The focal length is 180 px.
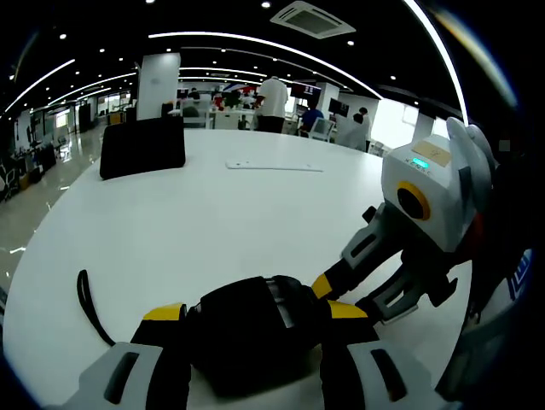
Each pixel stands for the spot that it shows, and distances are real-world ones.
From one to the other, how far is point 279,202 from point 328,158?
0.522 m

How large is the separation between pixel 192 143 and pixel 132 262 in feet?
1.797

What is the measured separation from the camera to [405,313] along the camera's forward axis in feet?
0.287

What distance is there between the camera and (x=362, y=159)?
100.2cm

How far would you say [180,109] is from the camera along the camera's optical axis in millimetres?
2383

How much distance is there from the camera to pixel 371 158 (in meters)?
1.180

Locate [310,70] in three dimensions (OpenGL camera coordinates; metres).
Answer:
(1.173, 4.056, -4.284)

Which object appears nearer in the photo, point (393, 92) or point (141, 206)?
point (141, 206)

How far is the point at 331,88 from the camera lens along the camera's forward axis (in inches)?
199.73

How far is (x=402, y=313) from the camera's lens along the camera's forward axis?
0.089 m

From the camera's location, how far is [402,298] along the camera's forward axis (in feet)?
0.319

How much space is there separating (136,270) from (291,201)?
0.282 m

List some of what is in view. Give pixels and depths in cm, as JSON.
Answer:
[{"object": "black tape measure", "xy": [246, 342], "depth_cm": 6.1}]

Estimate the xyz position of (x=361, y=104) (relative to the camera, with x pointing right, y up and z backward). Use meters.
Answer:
(3.135, 3.552, -5.125)

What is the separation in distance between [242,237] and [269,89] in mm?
2751

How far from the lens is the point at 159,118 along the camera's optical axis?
36.0 centimetres

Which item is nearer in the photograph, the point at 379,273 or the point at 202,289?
the point at 202,289

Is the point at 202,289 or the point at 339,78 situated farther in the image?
the point at 339,78
